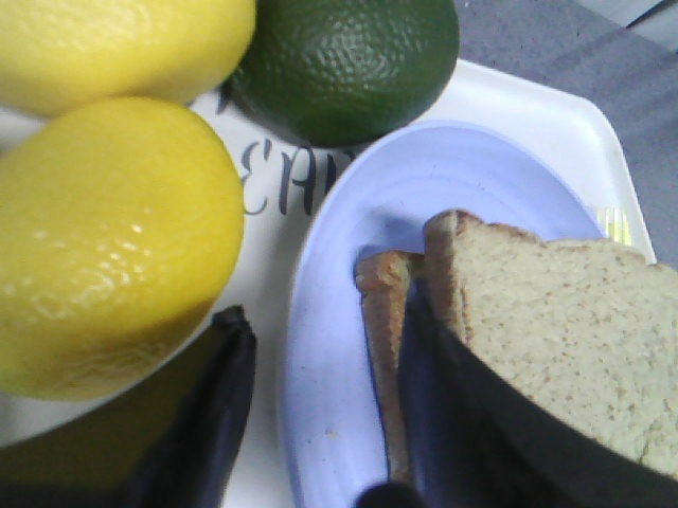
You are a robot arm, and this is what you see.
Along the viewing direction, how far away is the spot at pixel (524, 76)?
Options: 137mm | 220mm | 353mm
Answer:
353mm
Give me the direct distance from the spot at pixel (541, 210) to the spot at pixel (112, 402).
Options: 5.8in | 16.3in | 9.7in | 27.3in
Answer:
9.7in
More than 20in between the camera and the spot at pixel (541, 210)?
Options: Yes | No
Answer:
No
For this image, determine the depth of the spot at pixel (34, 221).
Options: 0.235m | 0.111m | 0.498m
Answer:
0.111m
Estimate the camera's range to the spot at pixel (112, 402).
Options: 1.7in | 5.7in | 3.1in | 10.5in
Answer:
3.1in
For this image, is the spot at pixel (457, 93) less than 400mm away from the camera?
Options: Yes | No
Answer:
Yes
